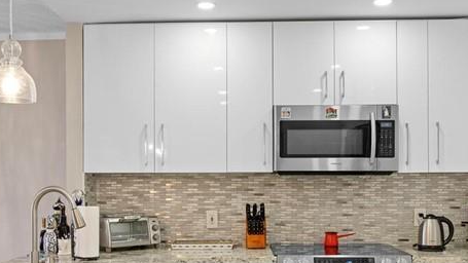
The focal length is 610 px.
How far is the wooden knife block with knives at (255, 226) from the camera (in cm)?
397.5
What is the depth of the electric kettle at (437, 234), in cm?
377.0
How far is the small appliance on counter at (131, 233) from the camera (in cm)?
385.9
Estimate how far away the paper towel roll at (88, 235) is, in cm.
347.3
